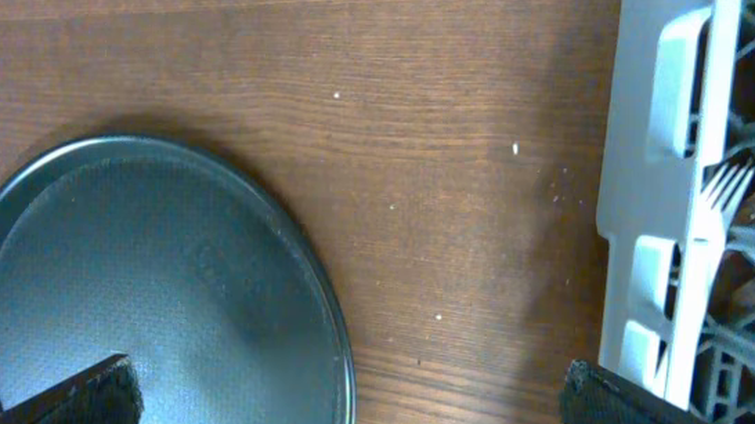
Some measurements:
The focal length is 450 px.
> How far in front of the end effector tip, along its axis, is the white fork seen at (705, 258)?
2.9 inches along the approach axis.
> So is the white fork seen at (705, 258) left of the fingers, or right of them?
Right, as far as I can tell.
